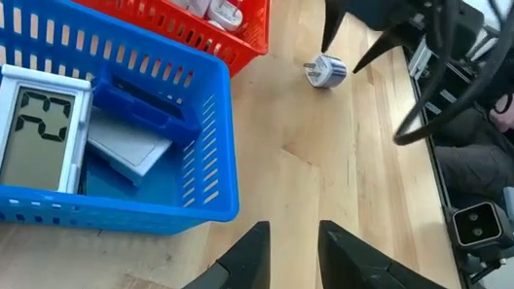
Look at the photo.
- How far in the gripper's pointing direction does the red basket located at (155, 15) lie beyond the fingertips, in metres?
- 0.145 m
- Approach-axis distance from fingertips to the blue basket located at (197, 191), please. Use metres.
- 0.075 m
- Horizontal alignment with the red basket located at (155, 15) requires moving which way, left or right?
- left
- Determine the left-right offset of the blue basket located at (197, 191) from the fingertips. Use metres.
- left 0.052 m
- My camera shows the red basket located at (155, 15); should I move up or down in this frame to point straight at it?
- up
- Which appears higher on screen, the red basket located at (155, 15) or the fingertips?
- the red basket located at (155, 15)
